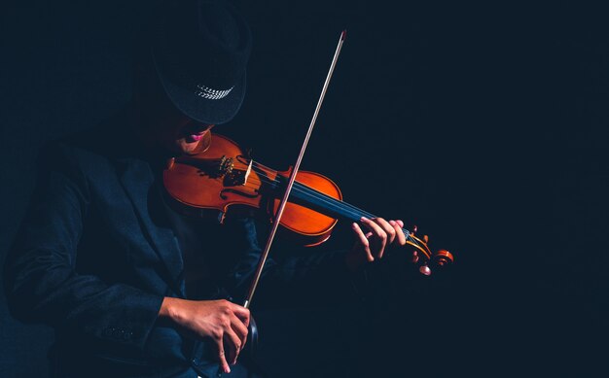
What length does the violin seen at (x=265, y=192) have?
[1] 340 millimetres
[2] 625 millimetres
2
